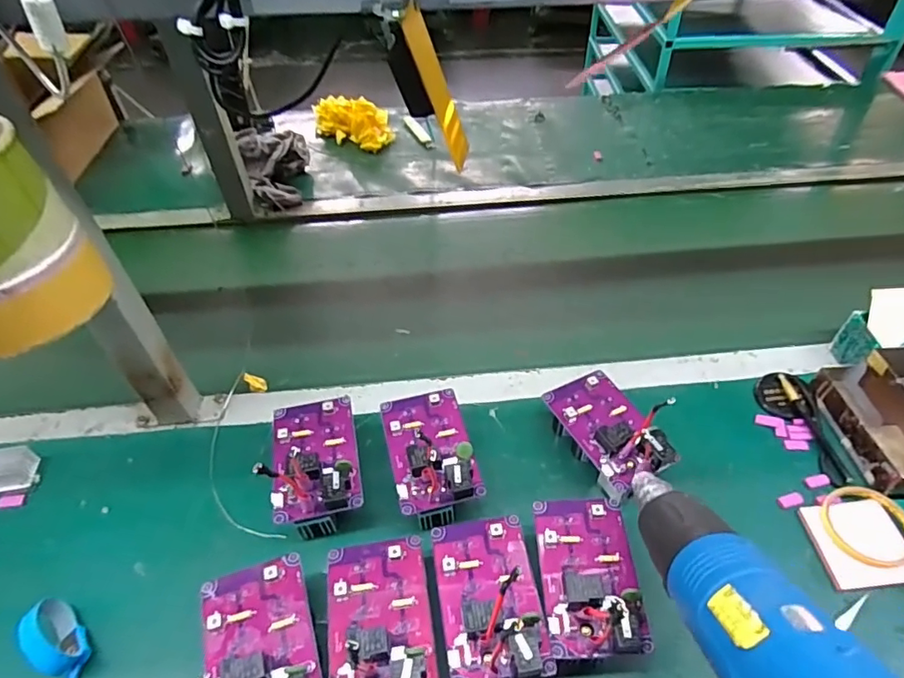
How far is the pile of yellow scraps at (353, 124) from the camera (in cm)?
112.2
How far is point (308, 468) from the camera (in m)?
0.525
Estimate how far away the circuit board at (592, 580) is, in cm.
47.2
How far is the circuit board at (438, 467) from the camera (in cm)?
57.3
